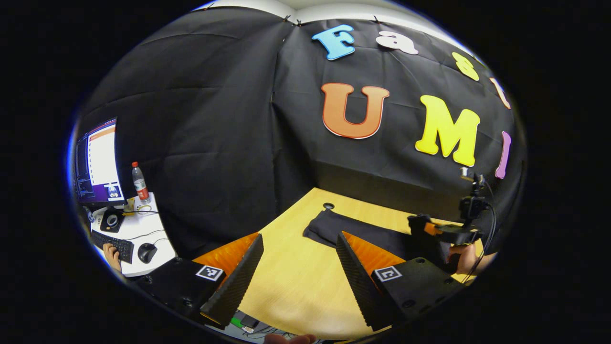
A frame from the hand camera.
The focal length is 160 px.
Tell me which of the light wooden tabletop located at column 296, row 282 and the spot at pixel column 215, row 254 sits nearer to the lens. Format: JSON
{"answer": "spot at pixel column 215, row 254"}
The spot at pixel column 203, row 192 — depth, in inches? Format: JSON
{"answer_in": 24.6}
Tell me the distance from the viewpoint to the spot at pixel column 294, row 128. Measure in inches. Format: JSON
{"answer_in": 28.9}
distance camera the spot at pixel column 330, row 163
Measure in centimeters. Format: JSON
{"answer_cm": 72.4}
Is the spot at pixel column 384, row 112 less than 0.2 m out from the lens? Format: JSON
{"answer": false}
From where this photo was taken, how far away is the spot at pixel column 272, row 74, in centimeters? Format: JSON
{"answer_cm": 64.2}
